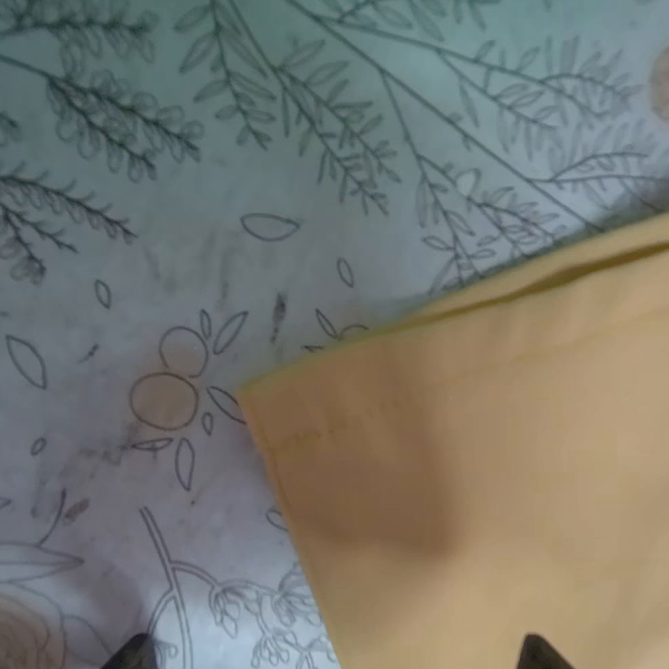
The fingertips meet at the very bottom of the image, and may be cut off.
Prompt: How far do the arm's fingertips sit from the cloth at <665, 454>?
Response: 10.5 cm

